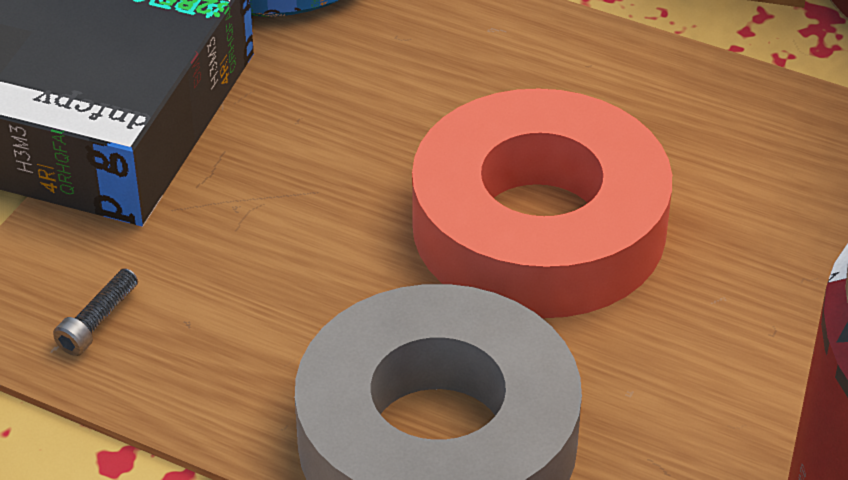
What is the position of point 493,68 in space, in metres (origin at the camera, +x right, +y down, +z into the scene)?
(0.020, -0.050, 0.602)

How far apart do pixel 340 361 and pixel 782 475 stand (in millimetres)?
109

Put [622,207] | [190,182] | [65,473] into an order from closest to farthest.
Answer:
[65,473]
[622,207]
[190,182]

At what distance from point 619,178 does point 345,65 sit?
0.10m

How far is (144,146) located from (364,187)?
6.3 centimetres

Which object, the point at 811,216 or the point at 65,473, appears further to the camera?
the point at 811,216

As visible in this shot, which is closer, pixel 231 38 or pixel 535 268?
pixel 535 268

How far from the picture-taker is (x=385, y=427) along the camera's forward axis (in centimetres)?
48.2

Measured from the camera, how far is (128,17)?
1.881ft

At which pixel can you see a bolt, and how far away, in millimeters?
(93,314), 524 millimeters

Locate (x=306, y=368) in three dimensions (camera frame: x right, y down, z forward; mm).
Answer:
(-28, 31, 495)

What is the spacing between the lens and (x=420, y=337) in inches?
19.75

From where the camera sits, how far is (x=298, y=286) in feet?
1.77

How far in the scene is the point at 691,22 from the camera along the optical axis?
24.48 inches

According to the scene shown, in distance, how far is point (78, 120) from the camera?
0.54 meters

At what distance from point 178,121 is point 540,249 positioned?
10.8cm

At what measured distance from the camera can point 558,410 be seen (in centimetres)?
48.5

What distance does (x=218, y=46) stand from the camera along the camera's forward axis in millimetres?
576
